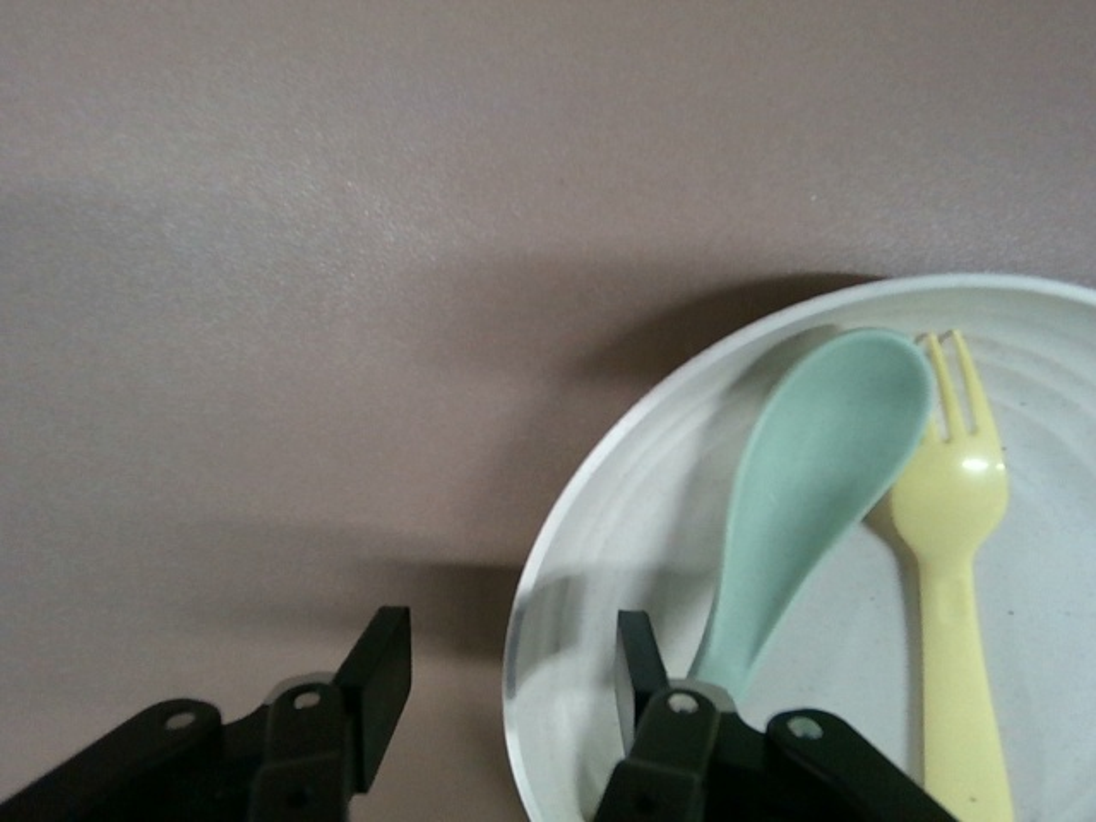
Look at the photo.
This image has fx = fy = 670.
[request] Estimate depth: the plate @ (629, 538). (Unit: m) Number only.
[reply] 0.175
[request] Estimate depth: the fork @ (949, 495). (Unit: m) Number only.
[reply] 0.160
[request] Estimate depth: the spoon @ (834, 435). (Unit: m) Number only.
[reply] 0.155
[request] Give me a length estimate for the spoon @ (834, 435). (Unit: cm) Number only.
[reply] 8.9
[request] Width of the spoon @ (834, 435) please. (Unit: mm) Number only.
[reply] 30
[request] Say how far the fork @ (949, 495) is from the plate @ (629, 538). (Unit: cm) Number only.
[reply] 7.9
